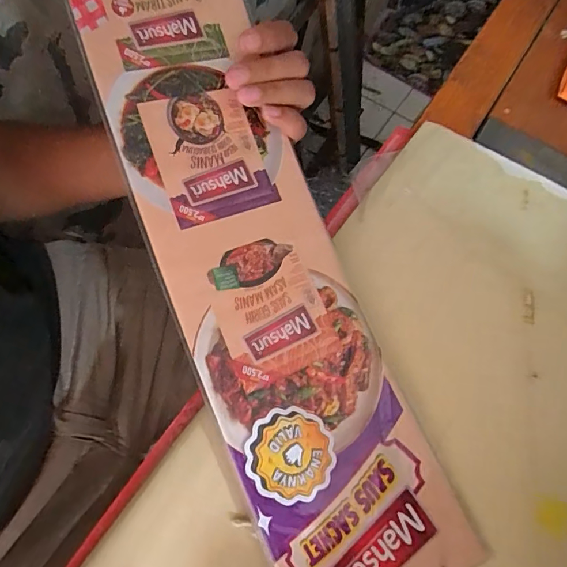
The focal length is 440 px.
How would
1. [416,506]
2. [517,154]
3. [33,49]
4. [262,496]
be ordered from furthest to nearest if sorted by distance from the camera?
[33,49], [517,154], [416,506], [262,496]

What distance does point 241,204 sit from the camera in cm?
29.8

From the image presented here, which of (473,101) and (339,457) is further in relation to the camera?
(473,101)

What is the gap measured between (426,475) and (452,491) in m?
0.02

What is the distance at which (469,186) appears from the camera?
39.0 centimetres

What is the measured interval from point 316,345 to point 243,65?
0.636 feet

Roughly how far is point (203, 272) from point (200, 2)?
0.19 meters

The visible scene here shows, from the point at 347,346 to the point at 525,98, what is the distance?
313mm

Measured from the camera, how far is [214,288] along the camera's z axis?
0.913 feet

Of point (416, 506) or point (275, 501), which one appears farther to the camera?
point (416, 506)

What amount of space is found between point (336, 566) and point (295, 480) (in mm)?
49

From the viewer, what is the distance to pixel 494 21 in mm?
479

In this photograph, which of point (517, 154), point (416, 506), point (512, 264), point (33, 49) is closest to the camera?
point (416, 506)

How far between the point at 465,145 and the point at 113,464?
0.45 metres

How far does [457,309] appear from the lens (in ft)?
1.17

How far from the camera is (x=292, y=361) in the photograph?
0.29 m

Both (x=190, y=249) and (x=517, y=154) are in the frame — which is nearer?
(x=190, y=249)

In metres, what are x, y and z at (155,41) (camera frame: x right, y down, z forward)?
(-0.088, -0.163, 0.279)

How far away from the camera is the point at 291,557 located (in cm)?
25.8

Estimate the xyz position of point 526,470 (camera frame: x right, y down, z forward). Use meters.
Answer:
(0.154, 0.121, 0.326)

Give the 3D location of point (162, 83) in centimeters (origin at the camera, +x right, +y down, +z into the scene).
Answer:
(-8.3, -13.3, 27.8)

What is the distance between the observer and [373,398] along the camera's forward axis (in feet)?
1.00

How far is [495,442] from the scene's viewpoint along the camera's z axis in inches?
12.99
